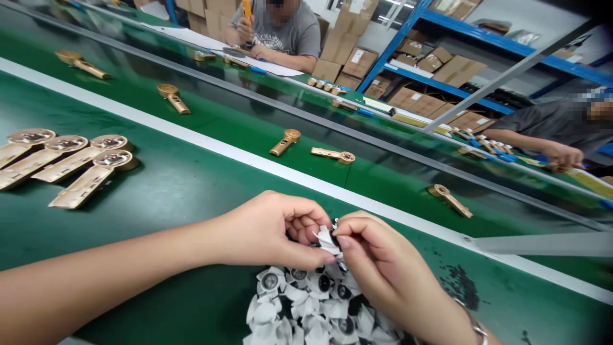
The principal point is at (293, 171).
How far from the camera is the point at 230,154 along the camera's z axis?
0.306 meters

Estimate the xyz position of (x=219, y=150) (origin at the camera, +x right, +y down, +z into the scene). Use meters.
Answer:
(-0.151, -0.056, 0.305)

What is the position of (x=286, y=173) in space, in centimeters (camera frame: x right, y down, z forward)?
(-1.4, 0.7, 31.1)

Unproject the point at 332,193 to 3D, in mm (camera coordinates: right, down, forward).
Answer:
(81, 60, 309)

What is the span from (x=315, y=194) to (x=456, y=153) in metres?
0.892

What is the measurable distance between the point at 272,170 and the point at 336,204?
0.513 feet

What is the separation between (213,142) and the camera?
31.4 cm

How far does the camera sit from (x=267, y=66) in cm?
82.0

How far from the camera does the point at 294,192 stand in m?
0.292

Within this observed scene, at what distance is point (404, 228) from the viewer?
298 millimetres

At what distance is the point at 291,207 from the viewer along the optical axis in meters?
0.144

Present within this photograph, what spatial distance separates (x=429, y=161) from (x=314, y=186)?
0.504m

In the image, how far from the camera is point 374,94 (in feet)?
6.580

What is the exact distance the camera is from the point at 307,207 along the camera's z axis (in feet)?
0.499

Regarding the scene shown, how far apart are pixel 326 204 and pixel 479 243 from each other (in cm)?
37.1

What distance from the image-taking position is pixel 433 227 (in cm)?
31.9
